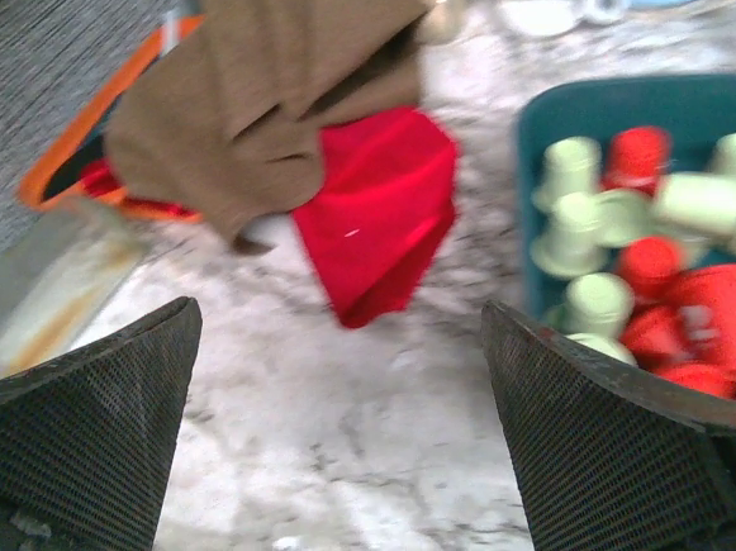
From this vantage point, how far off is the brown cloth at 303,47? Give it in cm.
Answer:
The depth is 33.3 centimeters.
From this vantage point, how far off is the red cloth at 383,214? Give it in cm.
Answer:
The depth is 32.9 centimeters.
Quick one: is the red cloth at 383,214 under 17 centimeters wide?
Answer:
Yes
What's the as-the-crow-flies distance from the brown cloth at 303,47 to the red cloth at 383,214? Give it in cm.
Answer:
It comes to 12.5 centimeters.
